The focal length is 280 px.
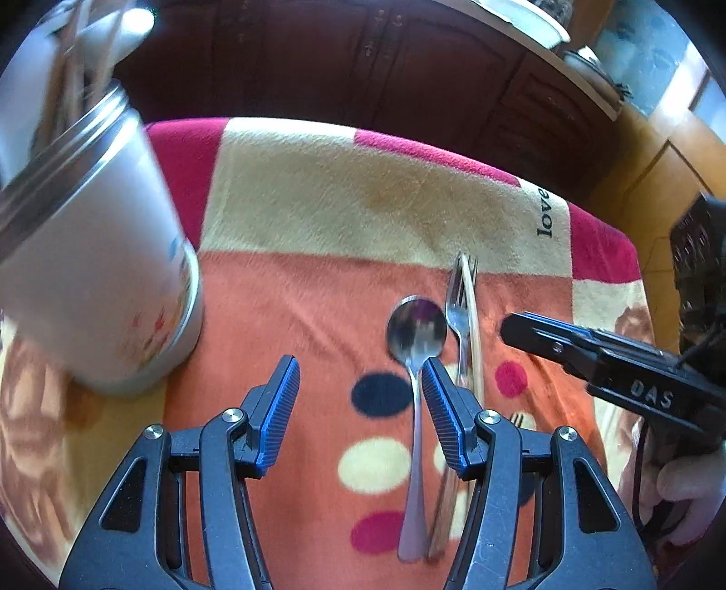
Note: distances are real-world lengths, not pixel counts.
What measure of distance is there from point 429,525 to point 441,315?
130 mm

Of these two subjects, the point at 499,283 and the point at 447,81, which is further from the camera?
the point at 447,81

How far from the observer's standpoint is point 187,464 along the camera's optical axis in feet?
0.205

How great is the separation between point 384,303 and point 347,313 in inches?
1.02

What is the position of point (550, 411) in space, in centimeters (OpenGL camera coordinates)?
(15.1, -9.0, -17.0)

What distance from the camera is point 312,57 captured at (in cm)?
56.0

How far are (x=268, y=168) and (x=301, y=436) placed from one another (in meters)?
0.167

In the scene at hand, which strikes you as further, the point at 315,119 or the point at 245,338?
the point at 315,119

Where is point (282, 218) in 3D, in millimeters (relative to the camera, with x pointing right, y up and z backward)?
(-51, 52, -176)

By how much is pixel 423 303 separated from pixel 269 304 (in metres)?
0.093

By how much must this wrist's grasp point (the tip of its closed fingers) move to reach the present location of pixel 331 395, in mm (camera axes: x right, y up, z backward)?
(-14, -18, -14)

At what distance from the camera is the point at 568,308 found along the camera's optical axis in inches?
9.00

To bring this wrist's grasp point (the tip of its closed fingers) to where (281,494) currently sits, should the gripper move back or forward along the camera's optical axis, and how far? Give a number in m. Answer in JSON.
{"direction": "back", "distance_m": 0.019}

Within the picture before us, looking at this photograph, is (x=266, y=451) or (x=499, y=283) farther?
(x=499, y=283)

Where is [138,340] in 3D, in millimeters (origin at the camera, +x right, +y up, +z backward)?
(-92, -18, -89)

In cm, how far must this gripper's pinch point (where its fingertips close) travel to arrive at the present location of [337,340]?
3.4

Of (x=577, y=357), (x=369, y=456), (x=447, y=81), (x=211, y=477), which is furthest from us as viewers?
(x=447, y=81)

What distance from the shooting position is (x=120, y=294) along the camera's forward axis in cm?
7.2

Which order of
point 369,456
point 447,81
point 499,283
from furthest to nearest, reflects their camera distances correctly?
1. point 447,81
2. point 499,283
3. point 369,456

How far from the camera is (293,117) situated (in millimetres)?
732

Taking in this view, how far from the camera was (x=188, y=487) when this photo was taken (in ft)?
0.323

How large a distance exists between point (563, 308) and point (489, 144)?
32.93 inches

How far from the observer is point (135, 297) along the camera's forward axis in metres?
0.080

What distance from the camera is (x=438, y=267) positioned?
7.98 inches

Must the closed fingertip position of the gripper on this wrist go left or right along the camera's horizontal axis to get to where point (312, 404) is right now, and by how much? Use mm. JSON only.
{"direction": "left", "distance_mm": 25}

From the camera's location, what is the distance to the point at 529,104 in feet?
2.082

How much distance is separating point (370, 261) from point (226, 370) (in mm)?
115
